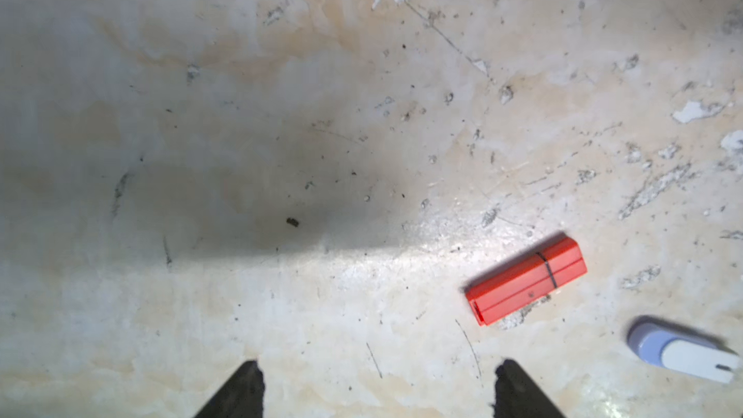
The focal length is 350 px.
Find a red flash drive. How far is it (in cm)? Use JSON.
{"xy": [533, 274], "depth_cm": 15.8}
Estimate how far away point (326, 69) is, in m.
0.139
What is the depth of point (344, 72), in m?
0.140
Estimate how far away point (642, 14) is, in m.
0.146
